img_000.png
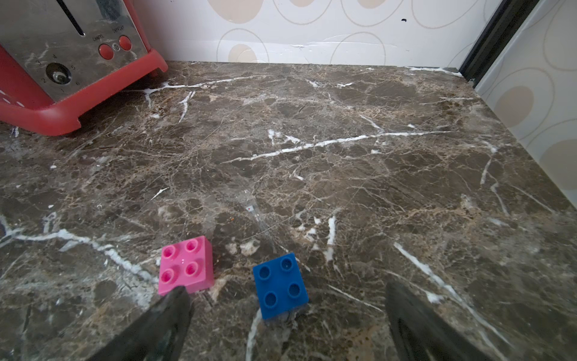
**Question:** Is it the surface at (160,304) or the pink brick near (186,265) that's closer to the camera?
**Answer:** the surface at (160,304)

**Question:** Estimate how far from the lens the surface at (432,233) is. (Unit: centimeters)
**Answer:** about 17.8 cm

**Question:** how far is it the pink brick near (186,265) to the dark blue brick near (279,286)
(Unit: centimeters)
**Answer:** about 6.7 cm

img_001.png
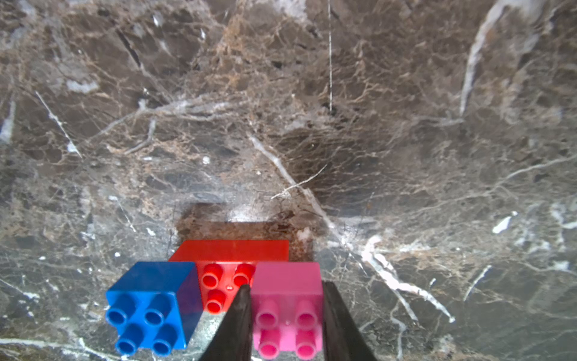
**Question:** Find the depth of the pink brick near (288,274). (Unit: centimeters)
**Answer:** about 9.5 cm

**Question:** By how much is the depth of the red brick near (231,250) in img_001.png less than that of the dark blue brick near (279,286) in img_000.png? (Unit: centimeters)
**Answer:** 2.3 cm

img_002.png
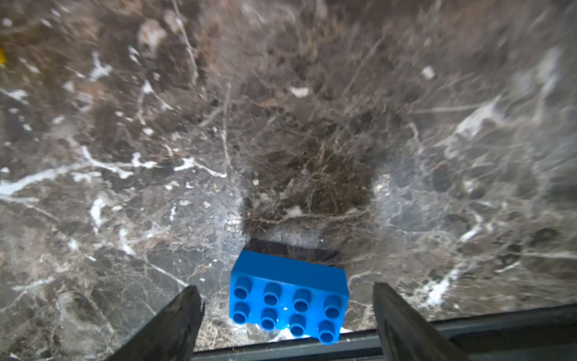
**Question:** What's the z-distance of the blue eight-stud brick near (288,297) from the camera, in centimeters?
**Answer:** about 10.9 cm

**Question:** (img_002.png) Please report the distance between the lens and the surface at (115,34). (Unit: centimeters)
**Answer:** about 10.1 cm

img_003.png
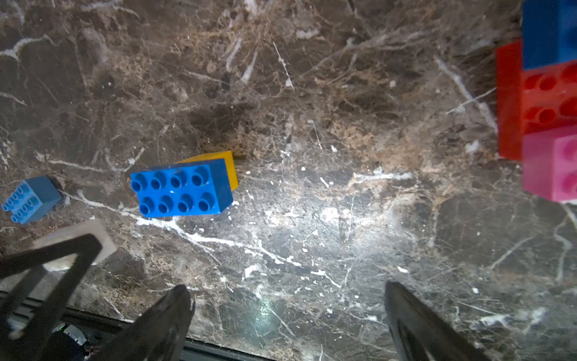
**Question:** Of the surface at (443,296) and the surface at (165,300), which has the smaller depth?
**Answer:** the surface at (165,300)

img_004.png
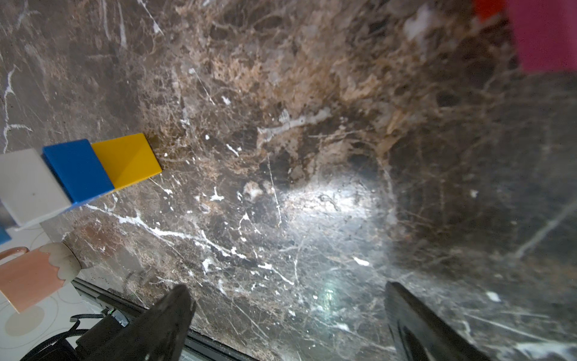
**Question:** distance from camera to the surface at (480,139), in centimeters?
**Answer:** about 7.4 cm

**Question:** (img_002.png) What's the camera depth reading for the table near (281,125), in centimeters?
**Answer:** about 10.4 cm

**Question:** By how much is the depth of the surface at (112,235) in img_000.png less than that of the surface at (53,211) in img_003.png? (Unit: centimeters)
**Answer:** 8.7 cm

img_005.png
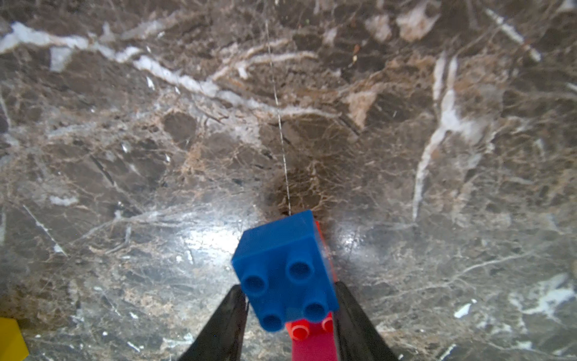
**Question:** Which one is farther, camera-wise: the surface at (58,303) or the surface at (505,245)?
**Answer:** the surface at (58,303)

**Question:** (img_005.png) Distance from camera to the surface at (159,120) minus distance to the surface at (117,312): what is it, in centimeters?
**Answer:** about -3.6 cm

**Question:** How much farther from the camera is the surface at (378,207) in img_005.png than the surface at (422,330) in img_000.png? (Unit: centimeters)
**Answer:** 3.6 cm

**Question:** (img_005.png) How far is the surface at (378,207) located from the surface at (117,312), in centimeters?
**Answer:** about 17.6 cm

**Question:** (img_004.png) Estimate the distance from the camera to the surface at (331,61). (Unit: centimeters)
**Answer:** about 8.6 cm

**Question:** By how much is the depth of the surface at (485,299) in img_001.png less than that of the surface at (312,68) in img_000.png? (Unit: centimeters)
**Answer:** 21.7 cm

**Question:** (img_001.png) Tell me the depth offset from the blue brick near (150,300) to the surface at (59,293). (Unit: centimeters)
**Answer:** about 5.0 cm

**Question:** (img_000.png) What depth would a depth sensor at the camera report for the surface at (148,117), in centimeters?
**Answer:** about 27.5 cm

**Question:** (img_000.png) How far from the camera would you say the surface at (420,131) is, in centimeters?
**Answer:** about 25.3 cm

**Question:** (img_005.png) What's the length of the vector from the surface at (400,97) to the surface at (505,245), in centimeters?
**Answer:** about 9.6 cm

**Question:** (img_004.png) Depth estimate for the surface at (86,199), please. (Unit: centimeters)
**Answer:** about 11.5 cm

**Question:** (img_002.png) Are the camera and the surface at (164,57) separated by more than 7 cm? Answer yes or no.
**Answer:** yes

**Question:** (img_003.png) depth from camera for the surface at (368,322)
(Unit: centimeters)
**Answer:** about 20.1 cm

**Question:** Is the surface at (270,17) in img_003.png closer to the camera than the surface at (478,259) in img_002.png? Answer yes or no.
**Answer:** no

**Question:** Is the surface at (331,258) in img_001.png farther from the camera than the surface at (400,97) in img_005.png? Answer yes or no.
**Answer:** yes

